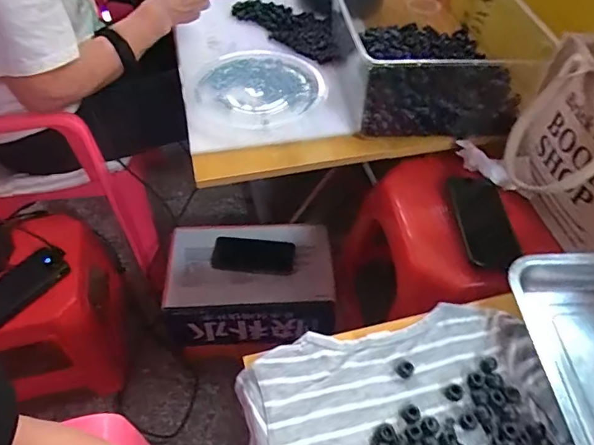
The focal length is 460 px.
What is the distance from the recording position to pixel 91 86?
697mm

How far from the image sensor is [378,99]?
70.3cm

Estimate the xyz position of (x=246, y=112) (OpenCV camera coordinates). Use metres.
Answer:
(-0.080, -0.175, 0.734)

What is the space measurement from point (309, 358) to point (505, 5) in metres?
0.766

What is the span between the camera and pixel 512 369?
44.2cm

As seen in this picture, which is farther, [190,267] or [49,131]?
[190,267]

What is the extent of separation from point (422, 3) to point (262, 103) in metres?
0.382

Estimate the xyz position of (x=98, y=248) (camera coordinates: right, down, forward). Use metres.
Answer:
(-0.422, 0.054, 0.986)

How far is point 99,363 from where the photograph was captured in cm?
88.0

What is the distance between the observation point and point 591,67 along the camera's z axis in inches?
21.49

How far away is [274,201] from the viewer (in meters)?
1.292

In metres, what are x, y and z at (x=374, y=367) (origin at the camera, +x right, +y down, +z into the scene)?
(0.075, 0.139, 0.445)

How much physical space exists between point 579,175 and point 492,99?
25.3 centimetres

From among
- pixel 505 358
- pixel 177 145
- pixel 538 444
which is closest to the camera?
pixel 538 444

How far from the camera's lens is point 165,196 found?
109.6cm

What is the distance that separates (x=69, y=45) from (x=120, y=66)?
0.118 m

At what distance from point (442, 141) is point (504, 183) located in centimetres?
11.4

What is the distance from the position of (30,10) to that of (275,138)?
371mm

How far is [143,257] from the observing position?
3.326ft

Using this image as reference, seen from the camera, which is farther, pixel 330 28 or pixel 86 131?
pixel 330 28

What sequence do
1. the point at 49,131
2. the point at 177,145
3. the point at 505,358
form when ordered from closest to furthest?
the point at 505,358 < the point at 49,131 < the point at 177,145

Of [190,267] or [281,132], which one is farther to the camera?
[190,267]

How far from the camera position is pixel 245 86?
0.750 metres
